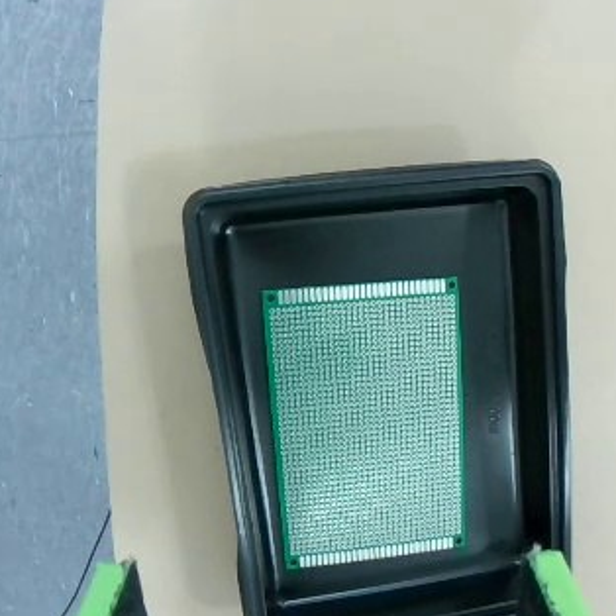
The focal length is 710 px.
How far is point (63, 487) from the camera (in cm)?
113.8
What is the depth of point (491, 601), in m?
0.286
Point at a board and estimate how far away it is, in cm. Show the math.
Position in the image: (363, 424)
Endpoints: (273, 430), (461, 418)
Size in pixels = √((461 - 273)² + (430 - 418)²) = 188 px
True size ≈ 7.8 cm
Distance = focal length · true size / size in pixels = 710 · 7.8 / 188 = 29.5 cm
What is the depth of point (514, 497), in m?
0.301
